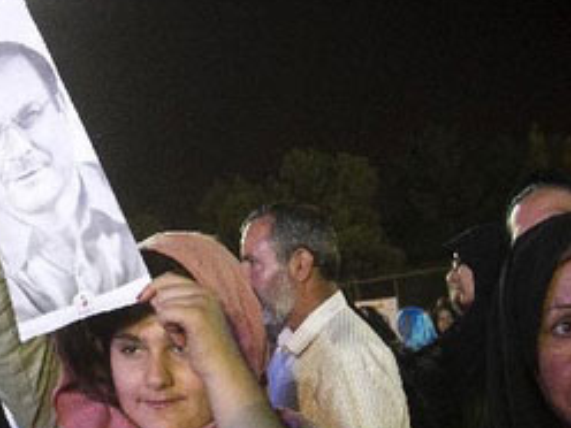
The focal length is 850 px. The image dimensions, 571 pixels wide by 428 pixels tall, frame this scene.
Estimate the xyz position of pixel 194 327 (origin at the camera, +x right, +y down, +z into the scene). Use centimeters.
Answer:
(-18, 23, 173)

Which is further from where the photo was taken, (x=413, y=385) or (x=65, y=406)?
(x=413, y=385)

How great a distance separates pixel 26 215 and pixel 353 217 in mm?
40102

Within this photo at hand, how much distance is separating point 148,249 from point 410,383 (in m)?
2.84

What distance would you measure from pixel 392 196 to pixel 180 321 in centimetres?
4494

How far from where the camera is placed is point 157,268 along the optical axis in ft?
6.56

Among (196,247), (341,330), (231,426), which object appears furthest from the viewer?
(341,330)

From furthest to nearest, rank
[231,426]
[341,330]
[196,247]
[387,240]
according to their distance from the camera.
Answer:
[387,240] > [341,330] > [196,247] > [231,426]

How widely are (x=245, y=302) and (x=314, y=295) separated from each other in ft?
5.91

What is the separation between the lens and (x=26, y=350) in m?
2.29

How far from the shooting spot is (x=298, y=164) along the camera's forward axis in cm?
4282

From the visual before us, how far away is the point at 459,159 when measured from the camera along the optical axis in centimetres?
4526

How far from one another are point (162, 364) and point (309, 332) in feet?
5.70

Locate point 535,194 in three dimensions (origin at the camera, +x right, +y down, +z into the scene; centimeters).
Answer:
(95, -7, 355)

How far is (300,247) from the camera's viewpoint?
12.7ft

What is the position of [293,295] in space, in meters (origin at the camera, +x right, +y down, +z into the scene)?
(0.03, 0.36, 3.75)

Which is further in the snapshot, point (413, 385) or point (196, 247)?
point (413, 385)

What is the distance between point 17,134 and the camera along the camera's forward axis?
1881mm

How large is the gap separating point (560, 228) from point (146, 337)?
98 cm

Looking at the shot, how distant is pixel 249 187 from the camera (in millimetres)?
43900

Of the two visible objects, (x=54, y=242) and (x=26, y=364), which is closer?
(x=54, y=242)

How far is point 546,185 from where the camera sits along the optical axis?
3555 millimetres

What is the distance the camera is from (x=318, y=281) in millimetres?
3792
